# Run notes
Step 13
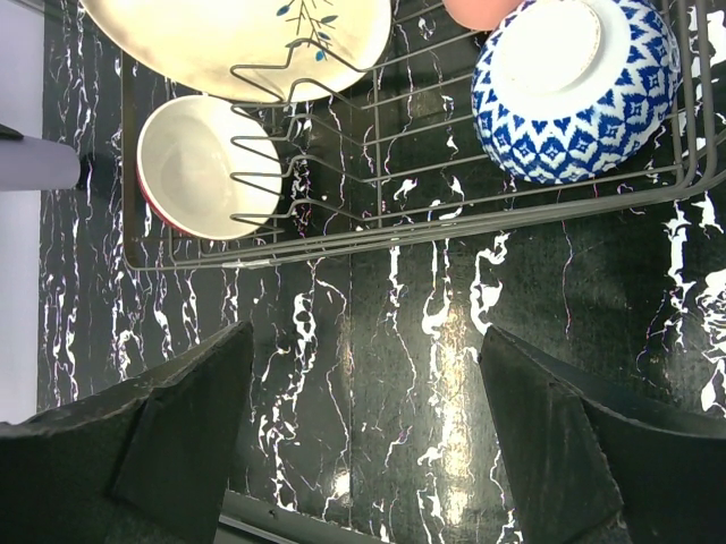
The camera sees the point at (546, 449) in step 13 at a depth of 9.4 cm.
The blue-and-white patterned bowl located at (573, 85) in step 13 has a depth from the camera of 22.5 cm.
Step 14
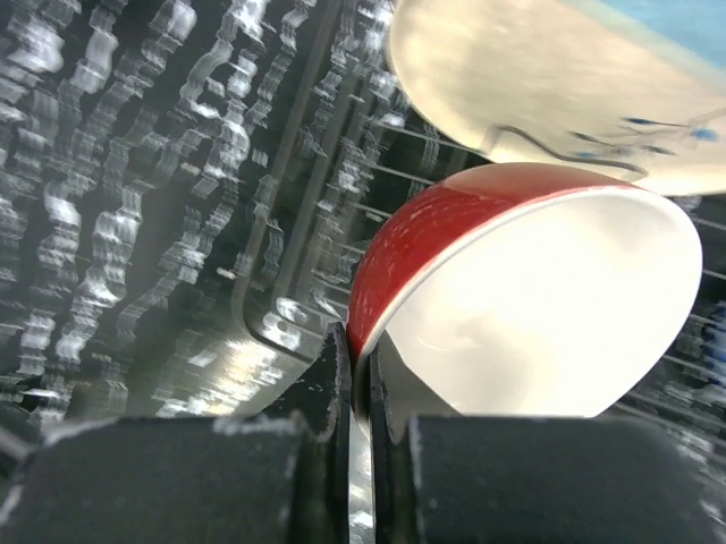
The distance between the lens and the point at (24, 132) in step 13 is 69.3 cm.
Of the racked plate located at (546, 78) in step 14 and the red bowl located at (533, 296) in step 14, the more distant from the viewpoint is the racked plate.
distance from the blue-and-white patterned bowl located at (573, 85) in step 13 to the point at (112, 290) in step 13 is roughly 57.5 cm
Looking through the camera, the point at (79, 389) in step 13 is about 61.7 cm away.
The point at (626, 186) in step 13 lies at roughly 27.5 cm from the camera.
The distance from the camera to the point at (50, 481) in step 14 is 3.1 cm.
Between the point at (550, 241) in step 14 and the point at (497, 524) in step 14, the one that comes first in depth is the point at (497, 524) in step 14.
